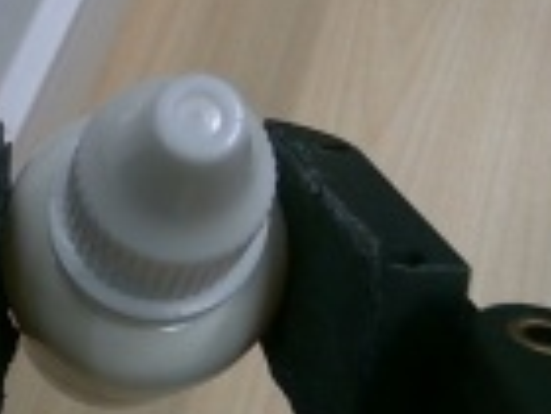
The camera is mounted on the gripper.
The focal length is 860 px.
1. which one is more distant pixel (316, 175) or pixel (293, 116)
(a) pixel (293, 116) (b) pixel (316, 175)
a
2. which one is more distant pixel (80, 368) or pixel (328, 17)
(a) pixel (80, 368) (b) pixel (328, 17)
b
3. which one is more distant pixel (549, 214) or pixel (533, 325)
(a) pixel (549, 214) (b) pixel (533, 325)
a
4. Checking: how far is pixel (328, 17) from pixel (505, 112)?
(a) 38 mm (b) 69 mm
b
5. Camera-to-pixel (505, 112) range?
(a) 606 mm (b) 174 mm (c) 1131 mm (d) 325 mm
d
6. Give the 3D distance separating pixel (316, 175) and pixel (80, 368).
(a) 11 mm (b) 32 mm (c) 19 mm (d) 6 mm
b
